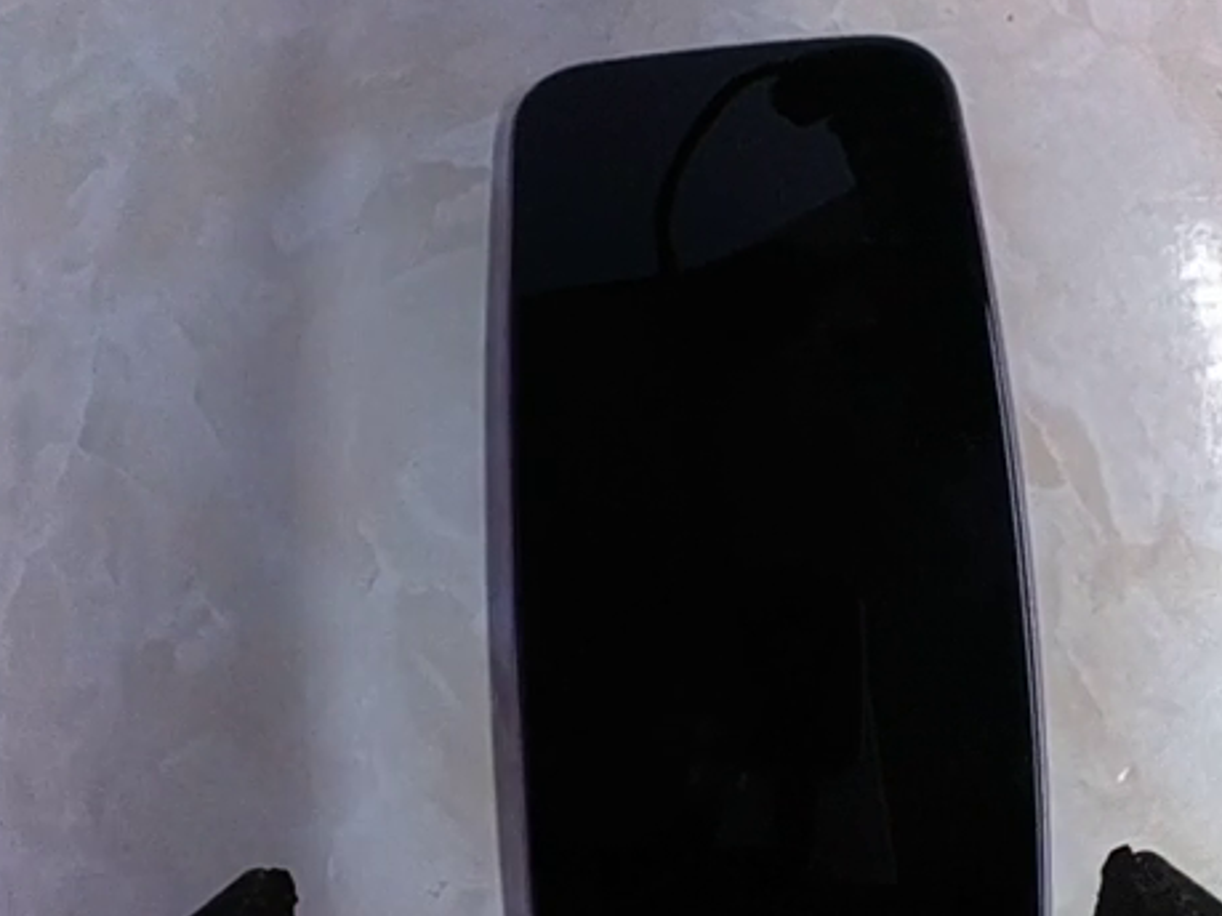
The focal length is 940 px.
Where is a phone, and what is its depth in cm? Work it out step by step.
Location: (765, 597)
Endpoints: (512, 555), (1019, 518)
Apparent size = sqrt((1019 - 512)**2 + (555 - 518)**2) = 508 px
Real size ~ 7.0 cm
Distance = focal length * real size / apparent size = 940 * 7.0 / 508 = 13.0 cm
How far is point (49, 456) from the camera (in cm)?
15.4
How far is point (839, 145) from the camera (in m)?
0.136
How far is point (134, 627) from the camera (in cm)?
14.5
